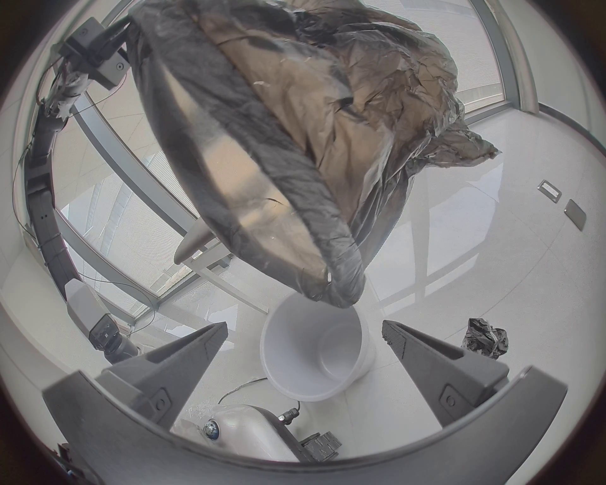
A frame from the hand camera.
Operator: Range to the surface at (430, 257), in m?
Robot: 0.447 m
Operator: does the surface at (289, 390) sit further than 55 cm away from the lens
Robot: No
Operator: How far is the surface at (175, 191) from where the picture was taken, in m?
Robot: 0.873 m
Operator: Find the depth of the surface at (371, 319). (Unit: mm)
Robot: 444 mm
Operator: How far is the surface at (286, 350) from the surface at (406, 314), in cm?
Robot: 34.2 cm
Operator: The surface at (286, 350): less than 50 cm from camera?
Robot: Yes
